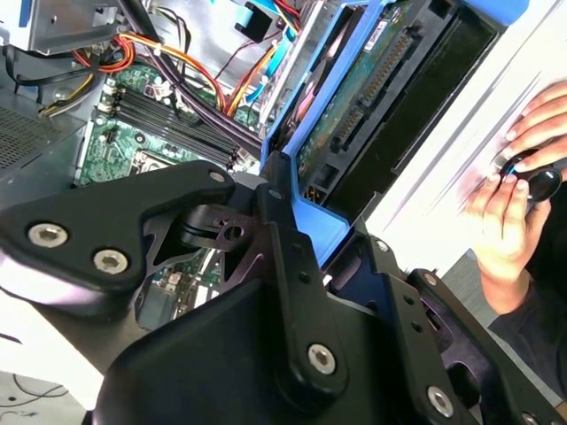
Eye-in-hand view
Which object lies further away from the lens, pixel (286, 299) or pixel (494, 121)? pixel (494, 121)
is pixel (74, 91) more distant from the lens than pixel (388, 17)
True or false? true
Can you tell how far pixel (477, 374) is from the camera in centimeters? Roughly is fine. 9 centimeters
Is pixel (236, 374) more than 3 centimeters from where the picture was taken? True or false? true
What's the z-distance of pixel (197, 32) from the camera in centimeters? Roughly is fine. 35 centimeters
